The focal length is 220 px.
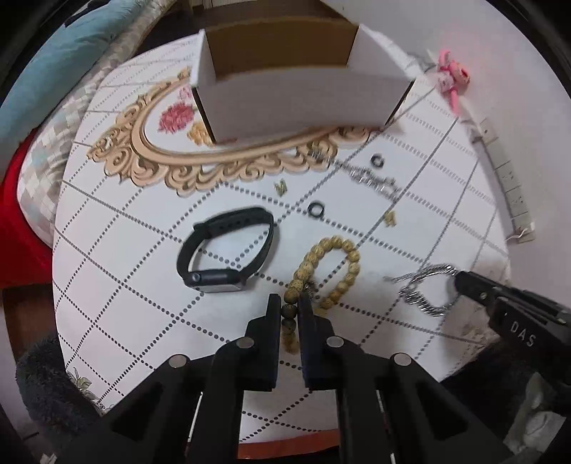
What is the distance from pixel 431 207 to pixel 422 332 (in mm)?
118

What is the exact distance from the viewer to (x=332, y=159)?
0.18m

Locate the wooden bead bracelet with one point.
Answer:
[342,268]

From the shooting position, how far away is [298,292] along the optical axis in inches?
5.98

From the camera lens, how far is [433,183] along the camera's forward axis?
18.5cm

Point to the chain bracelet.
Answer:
(417, 296)

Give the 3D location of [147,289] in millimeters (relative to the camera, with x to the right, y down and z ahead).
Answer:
(-116, 39, 152)

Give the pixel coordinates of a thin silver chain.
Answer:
(371, 176)

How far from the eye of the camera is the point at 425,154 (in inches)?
7.53

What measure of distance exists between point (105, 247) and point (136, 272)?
1.89 inches

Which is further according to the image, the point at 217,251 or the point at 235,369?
the point at 217,251

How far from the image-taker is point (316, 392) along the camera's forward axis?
0.14 metres

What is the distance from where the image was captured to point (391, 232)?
0.563ft

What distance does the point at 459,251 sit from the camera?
6.79 inches

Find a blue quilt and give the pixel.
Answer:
(46, 71)

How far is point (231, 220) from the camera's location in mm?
155

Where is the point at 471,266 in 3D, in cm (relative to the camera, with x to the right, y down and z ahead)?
(19.5, 2.5, 17.0)

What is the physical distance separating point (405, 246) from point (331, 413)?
15.7 cm

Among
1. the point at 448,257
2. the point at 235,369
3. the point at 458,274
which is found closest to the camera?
the point at 235,369

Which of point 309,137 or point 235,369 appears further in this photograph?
point 309,137

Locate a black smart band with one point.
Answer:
(224,250)

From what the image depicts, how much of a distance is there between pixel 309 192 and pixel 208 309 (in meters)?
0.12

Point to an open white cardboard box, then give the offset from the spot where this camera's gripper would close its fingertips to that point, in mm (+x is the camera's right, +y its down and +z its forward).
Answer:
(303, 96), offset (13, -148, 12)
